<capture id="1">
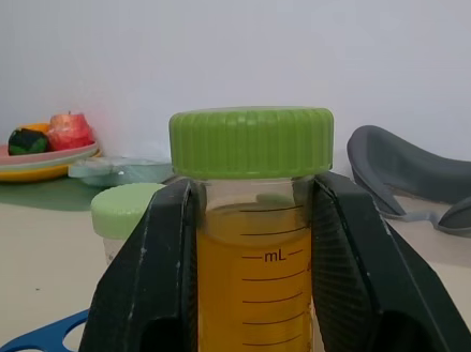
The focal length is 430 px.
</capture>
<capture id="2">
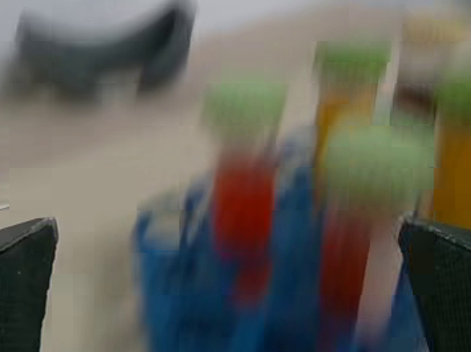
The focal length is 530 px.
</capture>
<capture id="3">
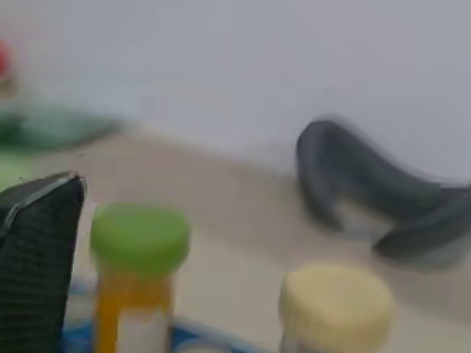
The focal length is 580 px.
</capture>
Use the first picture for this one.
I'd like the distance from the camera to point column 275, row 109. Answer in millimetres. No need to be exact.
81
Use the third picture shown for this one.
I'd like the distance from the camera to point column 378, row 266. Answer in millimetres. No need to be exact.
447
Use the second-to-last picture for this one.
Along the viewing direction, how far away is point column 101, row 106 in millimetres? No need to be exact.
539
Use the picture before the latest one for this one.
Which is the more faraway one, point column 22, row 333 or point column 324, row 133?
point column 324, row 133
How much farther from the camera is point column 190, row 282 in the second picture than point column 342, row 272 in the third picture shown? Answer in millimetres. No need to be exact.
46
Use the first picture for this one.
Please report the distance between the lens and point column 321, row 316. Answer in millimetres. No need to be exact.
91
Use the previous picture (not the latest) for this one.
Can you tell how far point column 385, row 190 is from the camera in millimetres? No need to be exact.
167
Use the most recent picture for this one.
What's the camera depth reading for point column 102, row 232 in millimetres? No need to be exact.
188
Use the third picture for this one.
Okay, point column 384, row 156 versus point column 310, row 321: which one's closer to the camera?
point column 310, row 321
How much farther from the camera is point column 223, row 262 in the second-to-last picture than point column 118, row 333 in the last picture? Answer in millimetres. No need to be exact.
36
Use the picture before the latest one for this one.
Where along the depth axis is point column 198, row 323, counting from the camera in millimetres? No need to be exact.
205
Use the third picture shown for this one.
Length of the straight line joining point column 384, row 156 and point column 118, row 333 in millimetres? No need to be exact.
408
